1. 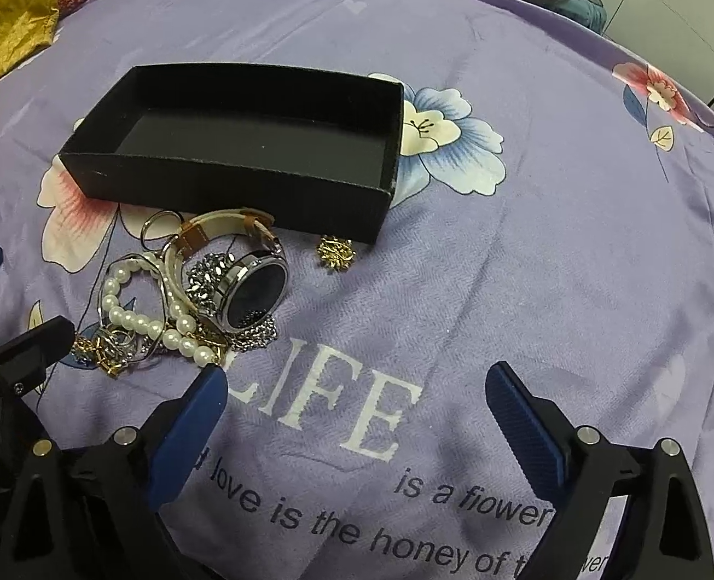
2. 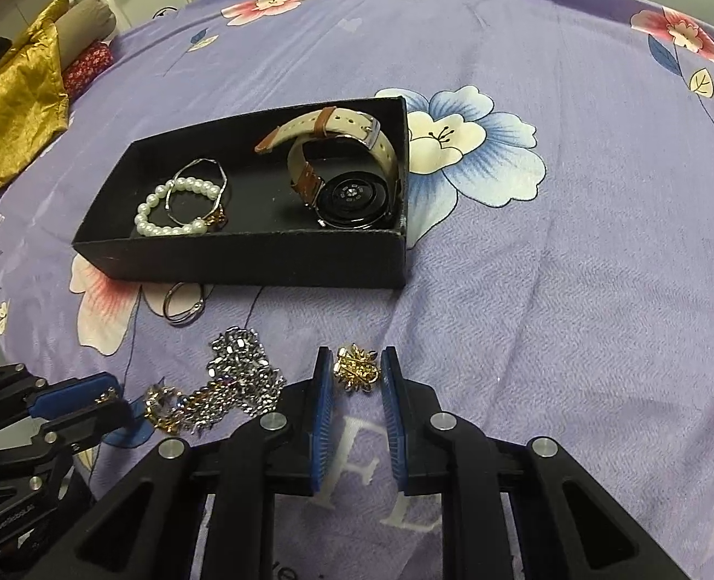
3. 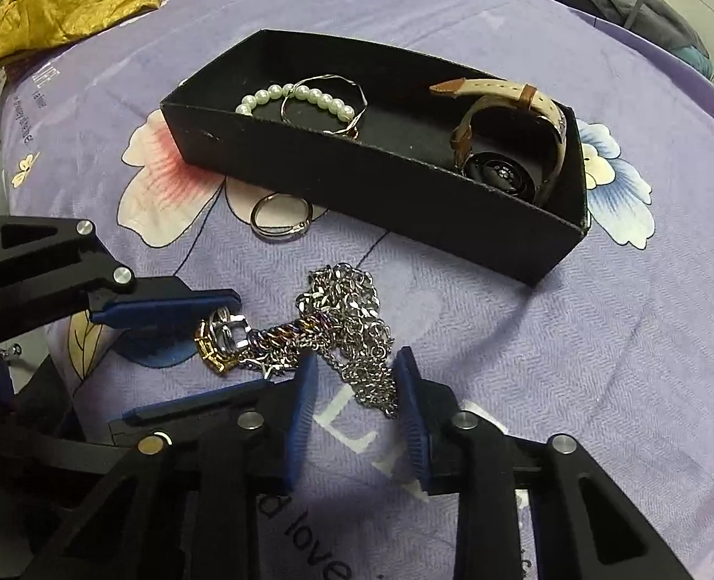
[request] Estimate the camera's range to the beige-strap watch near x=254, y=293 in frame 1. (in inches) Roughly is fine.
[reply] 6 in
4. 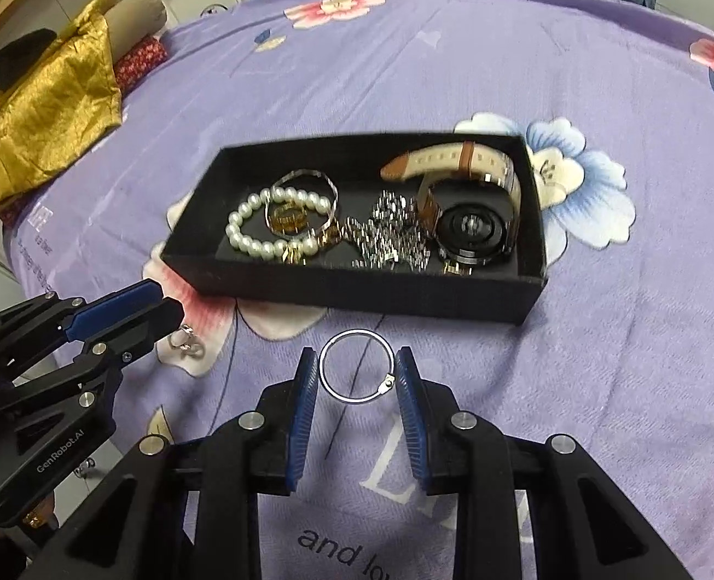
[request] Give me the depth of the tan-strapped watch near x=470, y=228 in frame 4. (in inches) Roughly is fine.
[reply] 7 in
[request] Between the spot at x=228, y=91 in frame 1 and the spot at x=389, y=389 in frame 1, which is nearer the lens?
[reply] the spot at x=389, y=389 in frame 1
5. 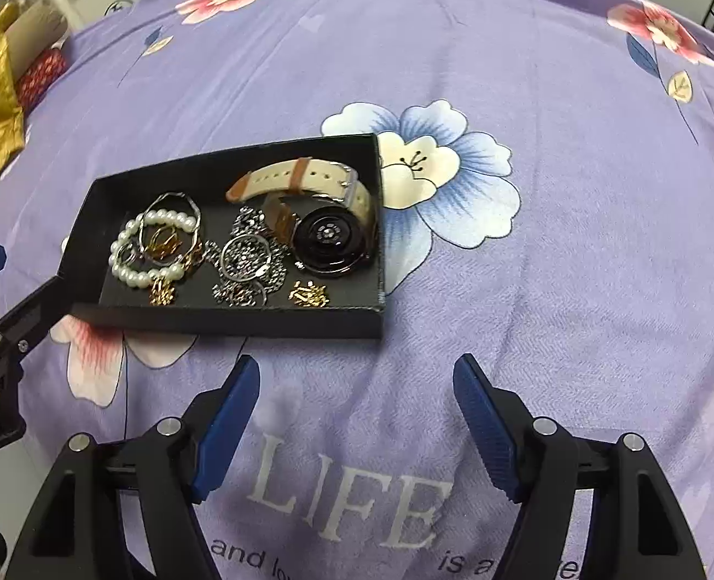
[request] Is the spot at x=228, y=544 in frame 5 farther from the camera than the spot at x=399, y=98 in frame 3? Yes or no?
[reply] no
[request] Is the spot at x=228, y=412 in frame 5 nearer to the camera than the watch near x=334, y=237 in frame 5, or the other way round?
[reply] the spot at x=228, y=412 in frame 5
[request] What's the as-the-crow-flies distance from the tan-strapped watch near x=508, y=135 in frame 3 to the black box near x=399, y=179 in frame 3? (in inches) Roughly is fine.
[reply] 4 in
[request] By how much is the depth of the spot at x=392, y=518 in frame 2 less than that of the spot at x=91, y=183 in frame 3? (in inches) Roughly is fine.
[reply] 2 in
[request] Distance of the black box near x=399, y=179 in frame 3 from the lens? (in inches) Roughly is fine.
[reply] 5 in
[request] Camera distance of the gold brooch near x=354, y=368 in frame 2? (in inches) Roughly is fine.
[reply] 5 in
